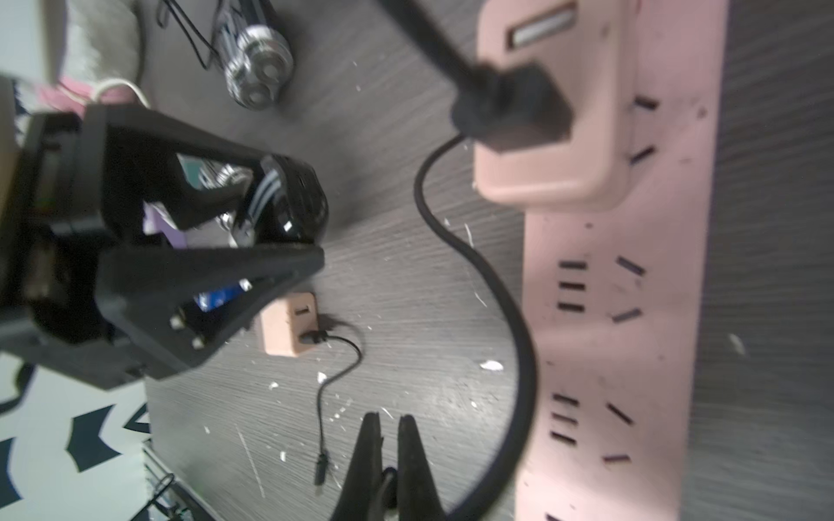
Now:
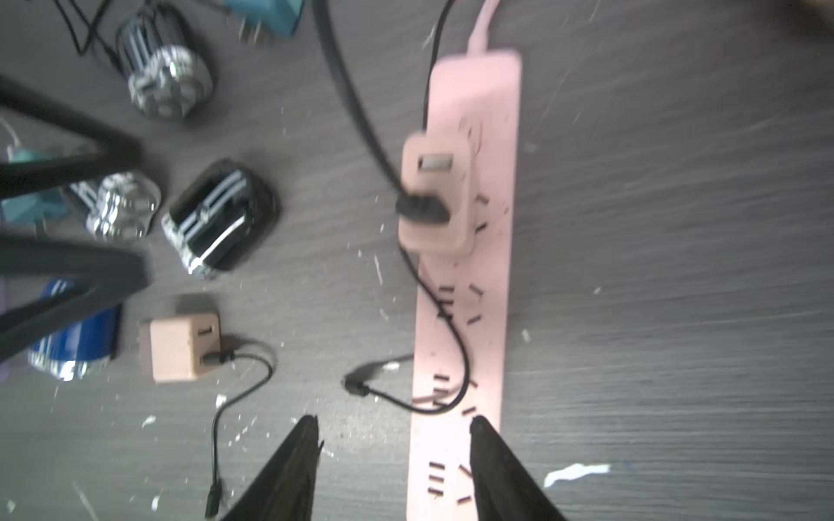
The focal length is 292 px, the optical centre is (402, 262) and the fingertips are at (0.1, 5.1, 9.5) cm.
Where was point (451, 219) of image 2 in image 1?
[576, 124]
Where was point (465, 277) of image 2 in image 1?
[609, 245]
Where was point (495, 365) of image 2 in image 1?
[670, 394]
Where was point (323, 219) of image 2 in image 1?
[404, 184]
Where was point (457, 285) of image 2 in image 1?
[591, 259]
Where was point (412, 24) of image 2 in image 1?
out of view
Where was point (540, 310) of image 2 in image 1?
[774, 300]
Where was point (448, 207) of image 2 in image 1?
[568, 97]
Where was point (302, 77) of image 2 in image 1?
[371, 16]
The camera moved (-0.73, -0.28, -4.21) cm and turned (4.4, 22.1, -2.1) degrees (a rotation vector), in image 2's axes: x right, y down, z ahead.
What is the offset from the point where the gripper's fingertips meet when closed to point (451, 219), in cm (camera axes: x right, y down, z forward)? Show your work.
Match in image 1: (576, 124)
Lens distortion: small
With the camera's turn undone = (576, 124) rotated by (-4.4, -22.1, 2.1) degrees = (447, 170)
Disparity in y = 170 − 219 = -49 px
Pixels from centre = 170 − 262 = -92 px
Depth = (focal length × move down − pixels from centre × move ahead) ÷ disparity = (292 × (-0.28) − (-92) × (-4.21)) ÷ (-49) = (-81.76 − 387.32) ÷ (-49) = -469.08 ÷ (-49) = 9.6 cm
Right of the camera = (x − centre x) × depth ÷ focal length = (451 − 402) × 9.6 ÷ 292 = 1.6 cm
Down from the camera = (y − centre y) × depth ÷ focal length = (219 − 262) × 9.6 ÷ 292 = -1.4 cm
From the fingertips = (right, down, depth) − fingertips = (1.6, -1.4, 9.6) − (0.1, 5.1, 9.5) = (1.5, -6.5, 0.1) cm
If I closed now, would that point be between the fingertips? no
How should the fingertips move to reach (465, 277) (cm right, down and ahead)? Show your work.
Match in image 1: (609, 245)
Lens distortion: small
With the camera's turn undone = (609, 245) rotated by (-4.4, -22.1, 2.1) degrees = (471, 273)
Disparity in x = 471 − 465 = 6 px, too small to triangulate
Depth ≈ 14.6 cm
Right of the camera = (x − centre x) × depth ÷ focal length = (465 − 402) × 14.6 ÷ 292 = 3.1 cm
Down from the camera = (y − centre y) × depth ÷ focal length = (277 − 262) × 14.6 ÷ 292 = 0.8 cm
From the fingertips = (right, down, depth) − fingertips = (3.1, 0.8, 14.6) − (0.1, 5.1, 9.5) = (3.0, -4.3, 5.1) cm
If I closed now, would that point be between the fingertips? no
